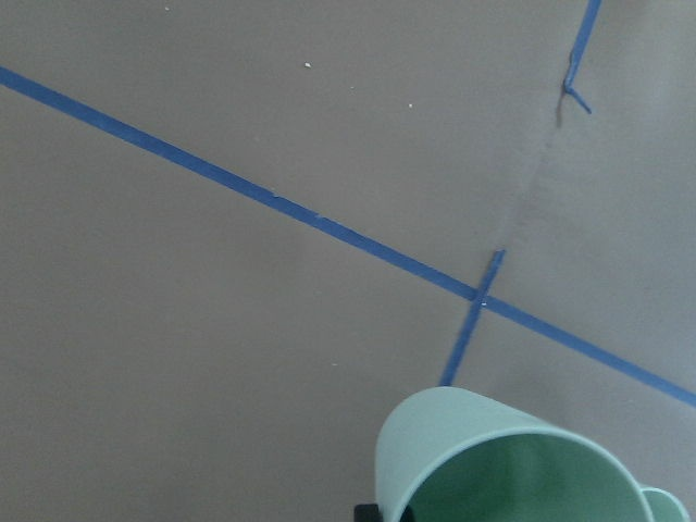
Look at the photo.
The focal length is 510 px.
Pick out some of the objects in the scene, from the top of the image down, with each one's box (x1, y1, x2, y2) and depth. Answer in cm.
- blue tape: [563, 0, 601, 114]; 37.1 cm
- blue tape: [0, 66, 696, 408]; 29.0 cm
- blue tape: [439, 250, 506, 386]; 37.2 cm

